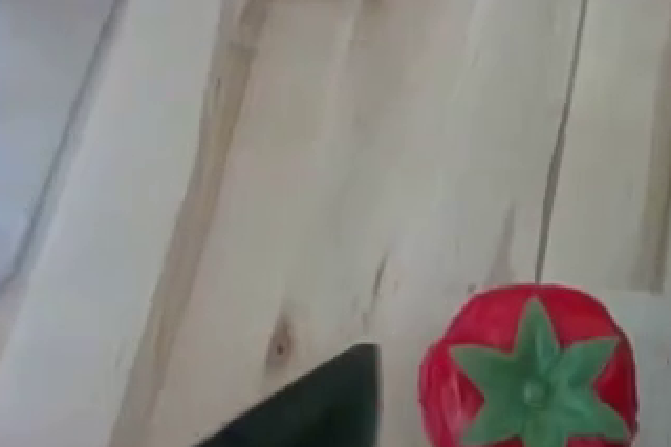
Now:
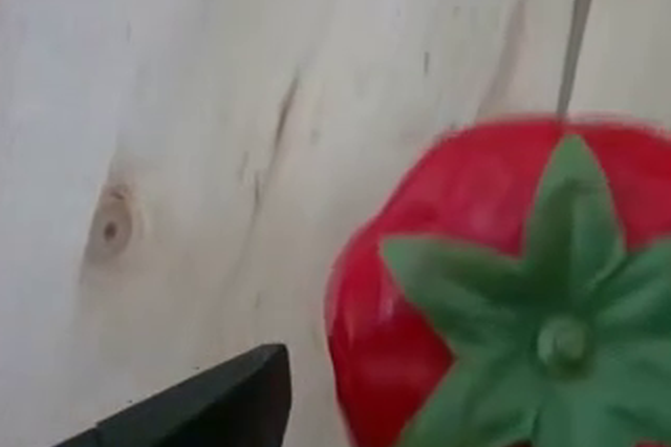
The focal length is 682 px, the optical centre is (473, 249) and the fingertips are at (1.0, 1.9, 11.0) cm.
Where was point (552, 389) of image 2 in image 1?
[530, 413]
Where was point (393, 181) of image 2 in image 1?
[449, 317]
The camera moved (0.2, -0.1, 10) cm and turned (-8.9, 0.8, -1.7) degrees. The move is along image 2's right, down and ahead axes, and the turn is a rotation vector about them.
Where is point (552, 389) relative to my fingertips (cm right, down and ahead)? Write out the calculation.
Same point in image 1: (530, 413)
Lens distortion: small
Corrected for the turn = (530, 413) rotated by (8.9, -0.8, 1.7) degrees = (516, 305)
Shift in y = 305 − 389 = -84 px
Pixels from centre = 305 − 249 = 56 px
Depth = (focal length × move down − pixels from centre × move ahead) / shift = (682 × (-0.1) − 56 × 10) / (-84) = (-68.2 − 560) / (-84) = -628.2 / (-84) = 7.5 cm
Right of the camera = (x − centre x) × depth / focal length = (552 − 473) × 7.5 / 682 = 0.9 cm
Down from the camera = (y − centre y) × depth / focal length = (389 − 249) × 7.5 / 682 = 1.5 cm
Offset = (right, down, depth) − fingertips = (0.9, 1.5, 7.5) − (1.0, 1.9, 11.0) = (-0.1, -0.4, -3.5) cm
If I closed now, would that point be between the fingertips? maybe
